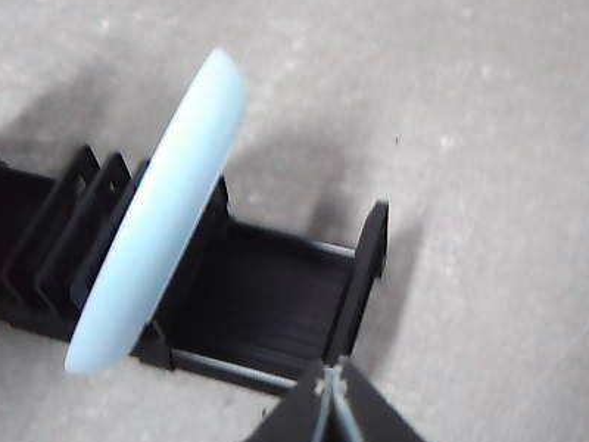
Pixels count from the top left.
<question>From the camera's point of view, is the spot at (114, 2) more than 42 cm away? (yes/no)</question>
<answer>Yes.</answer>
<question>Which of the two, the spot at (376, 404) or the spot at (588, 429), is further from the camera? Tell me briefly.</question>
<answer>The more distant is the spot at (588, 429).</answer>
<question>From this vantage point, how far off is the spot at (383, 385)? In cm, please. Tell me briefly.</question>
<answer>Around 43 cm.</answer>
